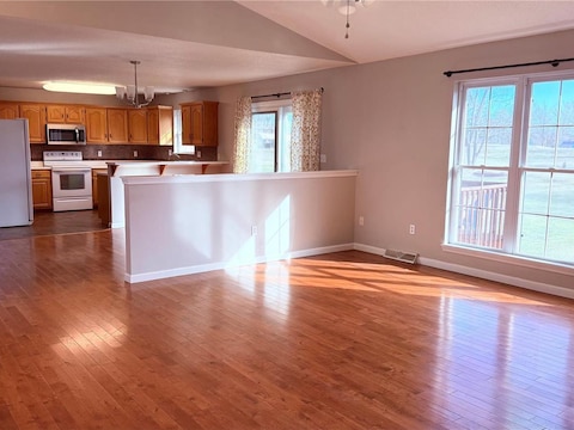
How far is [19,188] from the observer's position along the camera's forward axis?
26.0 feet

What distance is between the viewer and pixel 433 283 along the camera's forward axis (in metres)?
5.16

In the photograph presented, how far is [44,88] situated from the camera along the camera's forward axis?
30.8ft

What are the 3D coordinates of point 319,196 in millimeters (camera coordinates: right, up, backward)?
(408, 233, -6393)

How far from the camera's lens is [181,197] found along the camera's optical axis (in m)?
5.16

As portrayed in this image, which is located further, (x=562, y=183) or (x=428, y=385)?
(x=562, y=183)

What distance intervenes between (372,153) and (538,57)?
213 cm

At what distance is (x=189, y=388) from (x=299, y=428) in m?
0.71

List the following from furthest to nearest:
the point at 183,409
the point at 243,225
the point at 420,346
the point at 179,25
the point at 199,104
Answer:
the point at 199,104 → the point at 243,225 → the point at 179,25 → the point at 420,346 → the point at 183,409

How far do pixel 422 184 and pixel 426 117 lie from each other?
751 mm

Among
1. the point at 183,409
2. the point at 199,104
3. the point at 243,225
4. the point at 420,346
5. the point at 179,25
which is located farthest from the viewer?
the point at 199,104

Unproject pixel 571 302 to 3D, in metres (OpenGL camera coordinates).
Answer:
(2.50, -0.78, -4.63)

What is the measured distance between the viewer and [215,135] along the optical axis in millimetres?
9144

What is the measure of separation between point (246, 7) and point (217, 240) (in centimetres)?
247

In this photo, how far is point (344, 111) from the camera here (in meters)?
6.67

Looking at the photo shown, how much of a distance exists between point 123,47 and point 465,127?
12.2 ft

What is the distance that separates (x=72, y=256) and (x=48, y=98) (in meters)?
5.34

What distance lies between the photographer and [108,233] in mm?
7410

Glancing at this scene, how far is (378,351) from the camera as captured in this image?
3433 millimetres

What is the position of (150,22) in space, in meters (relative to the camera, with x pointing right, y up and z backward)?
(-1.26, 1.77, -4.58)

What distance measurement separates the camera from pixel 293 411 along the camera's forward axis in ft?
8.59

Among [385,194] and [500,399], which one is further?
[385,194]
